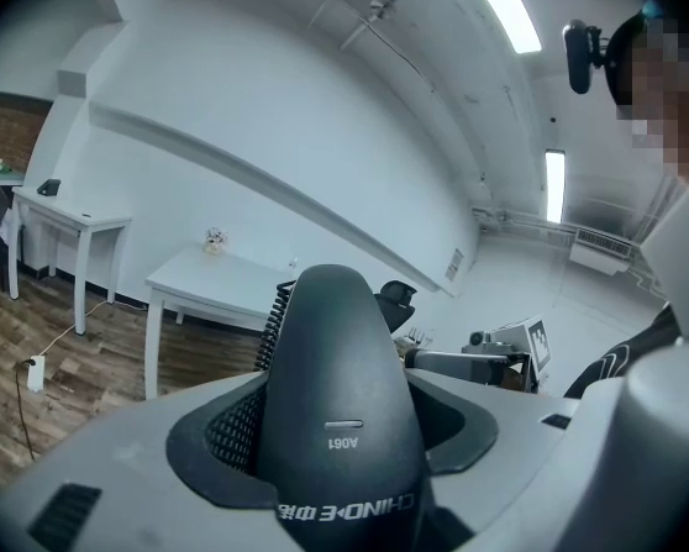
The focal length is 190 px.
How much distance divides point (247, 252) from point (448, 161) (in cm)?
280.9

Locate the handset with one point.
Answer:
(336,410)

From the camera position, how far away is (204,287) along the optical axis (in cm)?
63.4

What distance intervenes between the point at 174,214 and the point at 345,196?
1.432 metres

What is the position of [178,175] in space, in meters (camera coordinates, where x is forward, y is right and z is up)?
(0.991, -1.217, 0.763)

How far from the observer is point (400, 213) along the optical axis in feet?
6.752

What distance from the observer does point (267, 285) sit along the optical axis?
1.063 meters

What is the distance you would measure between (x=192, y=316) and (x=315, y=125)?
1.964 m

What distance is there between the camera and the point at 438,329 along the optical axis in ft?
11.566

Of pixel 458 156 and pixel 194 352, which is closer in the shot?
pixel 194 352

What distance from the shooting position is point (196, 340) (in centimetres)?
118.7

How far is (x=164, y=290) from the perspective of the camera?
487 millimetres

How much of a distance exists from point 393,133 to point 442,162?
0.968 meters

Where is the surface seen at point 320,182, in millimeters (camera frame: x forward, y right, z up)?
(1481, -196, 800)

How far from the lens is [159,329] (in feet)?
1.759

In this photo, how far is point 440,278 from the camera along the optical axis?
9.630 feet

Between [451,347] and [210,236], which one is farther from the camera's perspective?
[451,347]

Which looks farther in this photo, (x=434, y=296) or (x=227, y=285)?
(x=434, y=296)
